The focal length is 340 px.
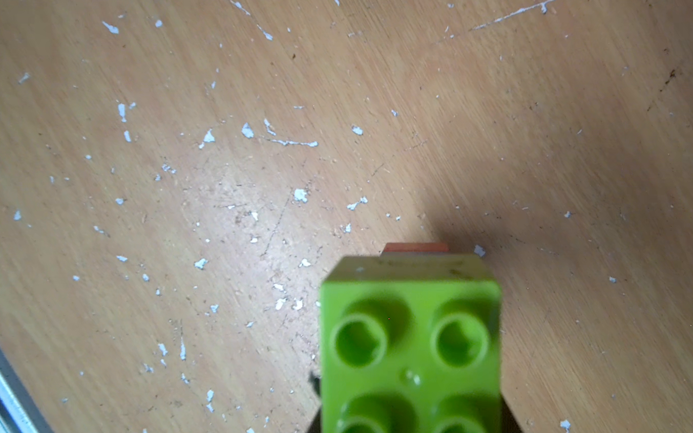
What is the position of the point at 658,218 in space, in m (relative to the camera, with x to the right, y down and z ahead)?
(0.186, 0.002, 0.178)

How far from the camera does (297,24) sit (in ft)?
0.69

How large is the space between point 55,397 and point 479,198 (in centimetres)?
31.6

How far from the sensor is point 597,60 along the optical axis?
0.576ft

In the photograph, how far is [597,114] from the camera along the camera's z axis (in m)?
0.18

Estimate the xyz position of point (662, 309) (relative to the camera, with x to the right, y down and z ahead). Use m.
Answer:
(0.191, 0.054, 0.184)

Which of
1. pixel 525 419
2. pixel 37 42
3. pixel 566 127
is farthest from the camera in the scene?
pixel 37 42

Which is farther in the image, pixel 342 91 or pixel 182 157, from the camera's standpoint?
pixel 182 157

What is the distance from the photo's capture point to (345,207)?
0.22m

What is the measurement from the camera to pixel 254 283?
238 millimetres

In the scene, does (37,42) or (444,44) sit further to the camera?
(37,42)

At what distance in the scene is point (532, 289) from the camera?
0.20 m

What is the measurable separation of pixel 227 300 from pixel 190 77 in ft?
0.44

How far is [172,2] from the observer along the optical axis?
227mm

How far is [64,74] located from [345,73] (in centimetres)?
18.3

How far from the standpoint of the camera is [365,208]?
0.708 feet

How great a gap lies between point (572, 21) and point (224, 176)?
0.753ft

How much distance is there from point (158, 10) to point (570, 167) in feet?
0.89

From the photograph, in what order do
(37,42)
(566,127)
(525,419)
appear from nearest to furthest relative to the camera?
(566,127) → (525,419) → (37,42)

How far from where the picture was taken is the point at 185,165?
23.8cm

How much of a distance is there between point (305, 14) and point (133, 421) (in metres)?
0.28

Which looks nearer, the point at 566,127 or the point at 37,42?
the point at 566,127

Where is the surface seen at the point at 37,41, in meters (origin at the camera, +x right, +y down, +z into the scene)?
(-0.195, -0.106, 0.250)
